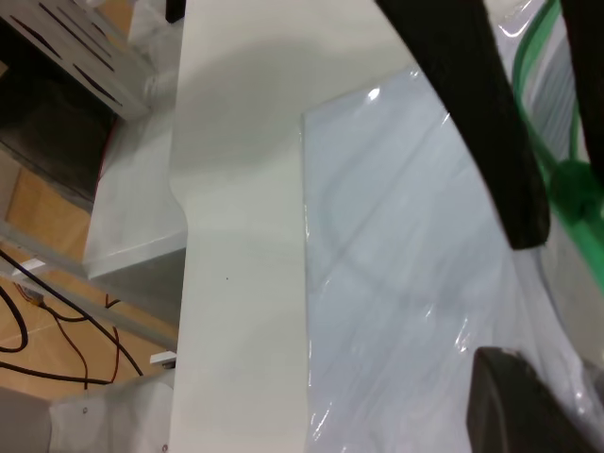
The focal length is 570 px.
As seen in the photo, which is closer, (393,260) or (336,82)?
(393,260)

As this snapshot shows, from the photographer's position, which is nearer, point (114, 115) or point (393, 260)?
point (393, 260)

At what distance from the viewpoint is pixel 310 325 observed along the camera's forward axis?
0.325 meters

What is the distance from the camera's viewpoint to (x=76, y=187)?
3.721 feet

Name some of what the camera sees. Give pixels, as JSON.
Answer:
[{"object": "zipper", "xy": [574, 185]}]

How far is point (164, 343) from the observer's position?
4.147 feet

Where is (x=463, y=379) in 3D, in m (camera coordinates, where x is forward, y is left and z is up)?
(0.268, -0.077, -0.069)

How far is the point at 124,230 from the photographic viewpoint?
1.009 metres

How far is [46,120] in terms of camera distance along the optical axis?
1076 mm

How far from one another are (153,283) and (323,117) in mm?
746

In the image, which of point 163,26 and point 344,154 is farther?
point 163,26

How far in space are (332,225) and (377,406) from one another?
112 mm

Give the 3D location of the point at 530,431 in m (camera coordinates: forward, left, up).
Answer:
(0.091, -0.037, -0.032)

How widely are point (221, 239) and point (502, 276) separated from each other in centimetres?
19.0

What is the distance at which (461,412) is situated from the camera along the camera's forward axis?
26.2 cm

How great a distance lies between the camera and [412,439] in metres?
0.269

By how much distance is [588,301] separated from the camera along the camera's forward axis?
0.252m

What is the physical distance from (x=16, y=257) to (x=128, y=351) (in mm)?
519
